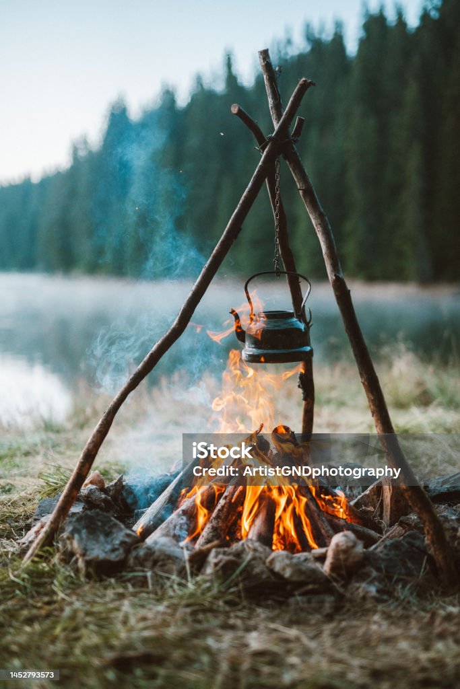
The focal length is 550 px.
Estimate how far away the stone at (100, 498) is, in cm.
312.9
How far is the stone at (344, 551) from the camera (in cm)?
222.5
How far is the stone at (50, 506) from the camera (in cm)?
300.2
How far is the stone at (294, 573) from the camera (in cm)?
217.4
